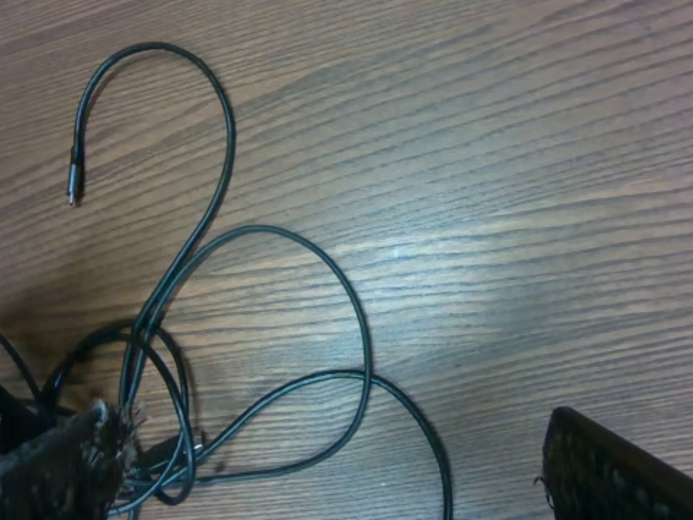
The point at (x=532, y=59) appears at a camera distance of 28.6 cm.
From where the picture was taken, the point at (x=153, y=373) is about 30.3 cm away.
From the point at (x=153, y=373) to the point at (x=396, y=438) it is 16.0 cm.
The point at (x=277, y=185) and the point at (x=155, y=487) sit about 20.0 cm from each other.
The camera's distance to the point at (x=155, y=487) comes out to 28.1 cm.
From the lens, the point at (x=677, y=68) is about 27.0 cm away.
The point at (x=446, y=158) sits 28.7 cm from the camera.
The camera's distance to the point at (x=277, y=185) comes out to 30.4 cm.
